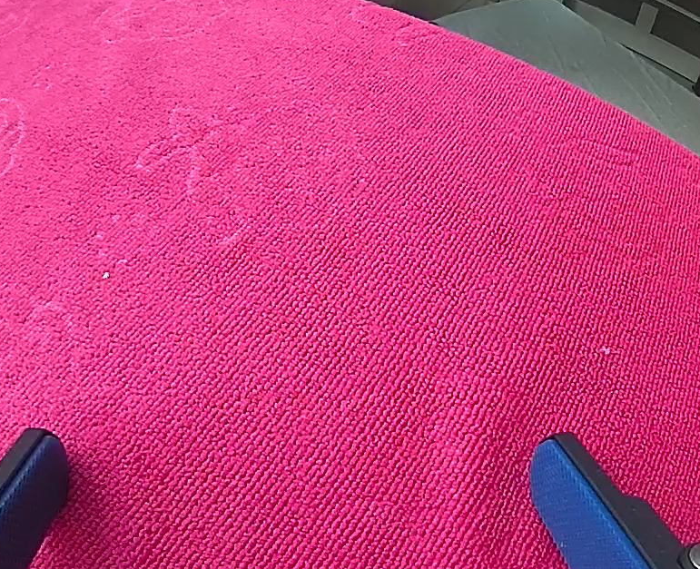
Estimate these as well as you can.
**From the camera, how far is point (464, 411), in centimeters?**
The depth is 11.8 cm.

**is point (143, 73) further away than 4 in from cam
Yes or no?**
Yes.

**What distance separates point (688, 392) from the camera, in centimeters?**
Approximately 13.1 cm.

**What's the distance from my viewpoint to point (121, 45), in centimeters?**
The depth is 20.2 cm.

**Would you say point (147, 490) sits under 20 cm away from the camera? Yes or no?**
Yes.

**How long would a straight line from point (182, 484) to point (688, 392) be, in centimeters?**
13.0 cm or so.

